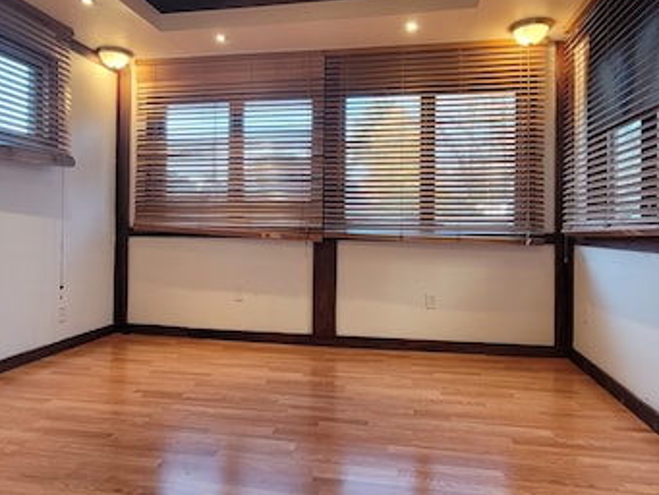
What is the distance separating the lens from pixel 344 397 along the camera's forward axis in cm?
294

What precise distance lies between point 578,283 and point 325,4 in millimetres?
2693

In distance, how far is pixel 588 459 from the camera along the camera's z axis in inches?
87.7

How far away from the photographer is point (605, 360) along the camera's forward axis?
3176 millimetres

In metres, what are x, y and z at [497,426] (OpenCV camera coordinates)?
(0.84, 0.89, 2.58)

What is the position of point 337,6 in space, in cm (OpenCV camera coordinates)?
(5, -169, 337)

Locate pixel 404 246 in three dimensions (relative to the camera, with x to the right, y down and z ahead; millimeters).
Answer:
(604, -22, 4021)

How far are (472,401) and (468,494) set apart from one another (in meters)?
1.05

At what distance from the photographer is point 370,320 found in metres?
4.11

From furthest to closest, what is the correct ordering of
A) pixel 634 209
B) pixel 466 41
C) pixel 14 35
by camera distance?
pixel 466 41 → pixel 14 35 → pixel 634 209

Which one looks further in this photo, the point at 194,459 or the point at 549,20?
the point at 549,20

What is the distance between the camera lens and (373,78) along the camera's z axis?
3931 mm

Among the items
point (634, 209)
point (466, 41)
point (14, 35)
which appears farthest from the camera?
point (466, 41)

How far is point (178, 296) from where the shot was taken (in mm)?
4392

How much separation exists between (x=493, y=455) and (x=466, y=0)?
2.68 meters

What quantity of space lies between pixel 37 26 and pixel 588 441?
414 cm

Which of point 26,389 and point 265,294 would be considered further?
point 265,294

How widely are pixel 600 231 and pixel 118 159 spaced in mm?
3858

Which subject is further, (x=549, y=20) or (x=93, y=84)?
(x=93, y=84)

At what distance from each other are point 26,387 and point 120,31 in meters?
2.57

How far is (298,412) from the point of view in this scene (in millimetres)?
2684

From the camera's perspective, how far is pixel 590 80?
3229 millimetres

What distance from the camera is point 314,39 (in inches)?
147
